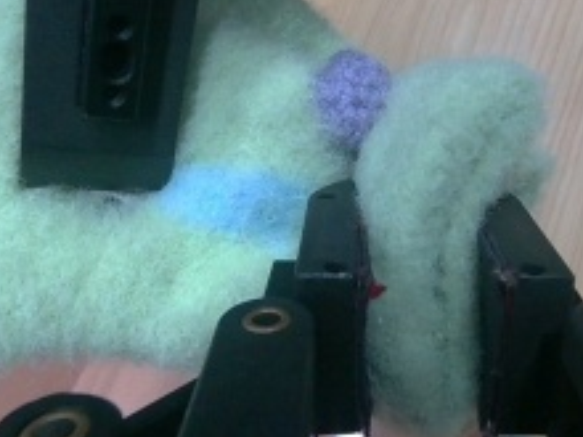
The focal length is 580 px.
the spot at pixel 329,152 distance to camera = 0.095 m.
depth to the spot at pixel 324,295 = 0.071 m.
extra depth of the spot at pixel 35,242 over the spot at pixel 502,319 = 0.033 m.
